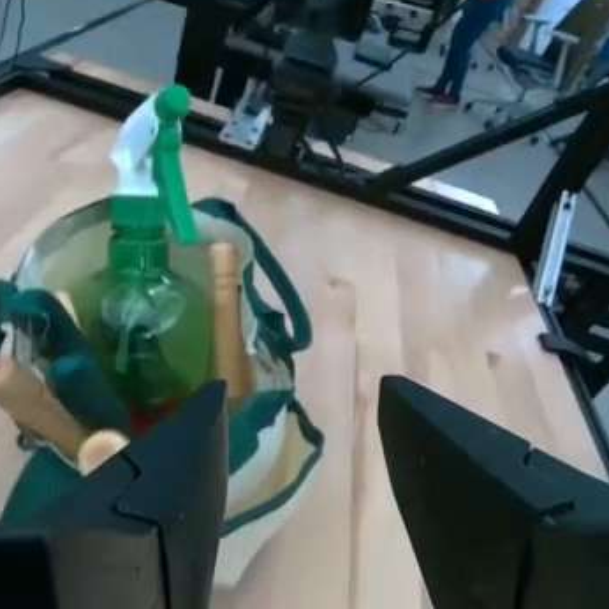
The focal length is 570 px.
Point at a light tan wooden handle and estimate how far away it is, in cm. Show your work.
Location: (9, 386)
Edge pixels: (18, 423), (46, 389)
Apparent size = sqrt((46 - 18)**2 + (423 - 389)**2) = 44 px
Real size ~ 1.6 cm
Depth = focal length * real size / apparent size = 570 * 1.6 / 44 = 20.7 cm
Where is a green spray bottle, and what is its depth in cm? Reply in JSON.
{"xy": [146, 317], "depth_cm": 31.7}
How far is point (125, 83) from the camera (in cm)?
88.1
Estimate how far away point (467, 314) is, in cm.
62.8
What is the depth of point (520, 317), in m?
0.653
